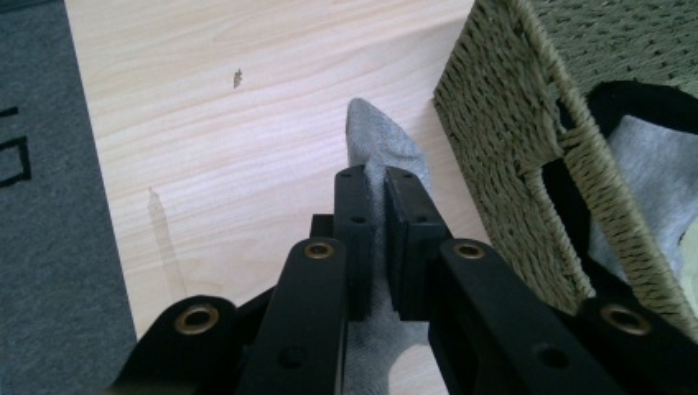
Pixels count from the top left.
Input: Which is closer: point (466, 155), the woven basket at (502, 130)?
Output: the woven basket at (502, 130)
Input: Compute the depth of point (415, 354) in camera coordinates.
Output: 0.231 m
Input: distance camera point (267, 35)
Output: 0.282 m
